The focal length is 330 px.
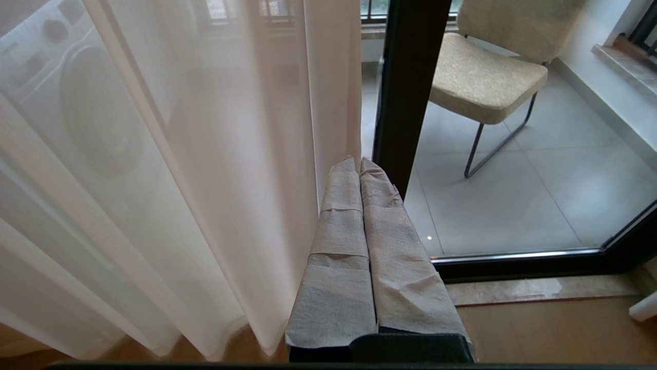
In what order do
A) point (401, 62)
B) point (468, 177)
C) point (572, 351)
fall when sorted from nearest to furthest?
point (401, 62), point (572, 351), point (468, 177)

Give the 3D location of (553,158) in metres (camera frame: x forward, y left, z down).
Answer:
(1.478, -0.977, -0.178)

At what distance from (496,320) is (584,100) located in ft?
4.312

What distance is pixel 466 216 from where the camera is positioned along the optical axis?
129.1cm

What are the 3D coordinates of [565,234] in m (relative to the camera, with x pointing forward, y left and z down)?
(1.240, -0.863, 0.130)

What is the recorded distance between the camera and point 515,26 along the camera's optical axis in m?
1.341

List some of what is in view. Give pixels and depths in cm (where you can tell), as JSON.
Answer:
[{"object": "door post", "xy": [410, 77], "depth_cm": 57.7}, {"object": "washing machine", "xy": [93, 103]}, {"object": "sheer curtains", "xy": [179, 180]}]

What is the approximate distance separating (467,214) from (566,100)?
3.318 ft

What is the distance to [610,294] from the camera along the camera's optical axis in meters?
1.135

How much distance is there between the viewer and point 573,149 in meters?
1.511

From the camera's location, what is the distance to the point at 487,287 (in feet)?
3.792

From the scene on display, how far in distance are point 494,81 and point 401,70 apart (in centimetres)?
89.9

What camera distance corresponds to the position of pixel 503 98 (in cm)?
120.6

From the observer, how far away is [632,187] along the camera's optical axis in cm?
136.3

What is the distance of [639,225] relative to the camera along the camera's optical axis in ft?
3.422

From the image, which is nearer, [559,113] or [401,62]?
[401,62]

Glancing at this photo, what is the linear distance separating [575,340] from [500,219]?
0.444 metres

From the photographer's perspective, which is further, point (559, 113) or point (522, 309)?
point (559, 113)
